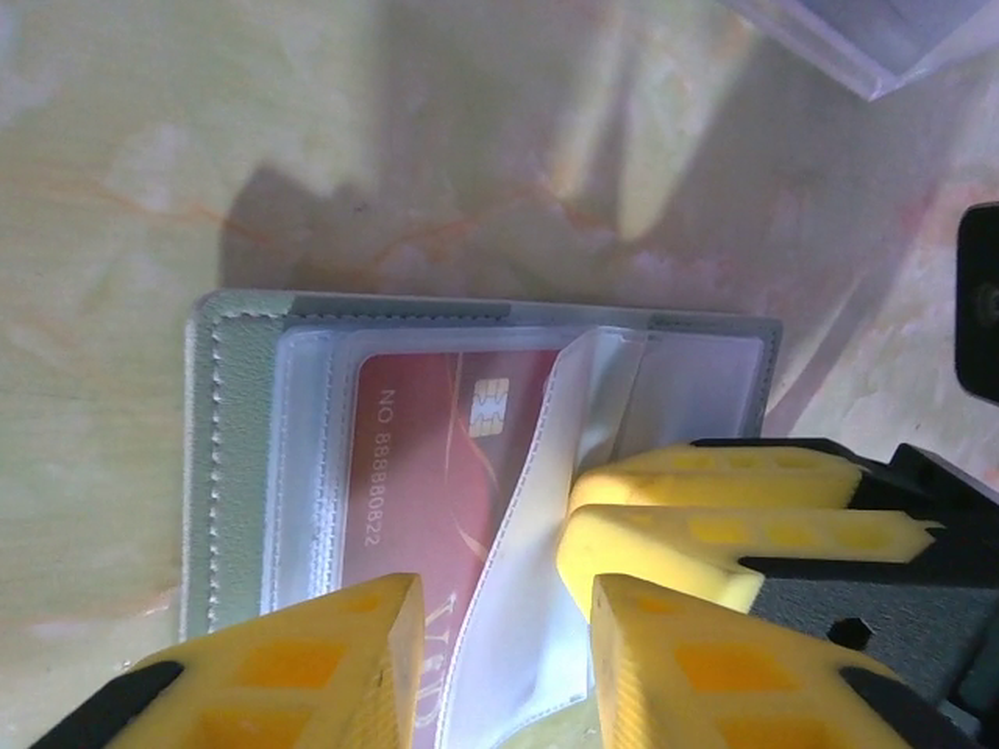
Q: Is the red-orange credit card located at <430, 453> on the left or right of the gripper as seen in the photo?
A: Left, that's it.
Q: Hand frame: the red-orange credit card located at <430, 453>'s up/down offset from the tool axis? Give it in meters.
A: Estimate: 0.007 m up.
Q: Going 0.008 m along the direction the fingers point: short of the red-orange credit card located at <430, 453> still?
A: Yes
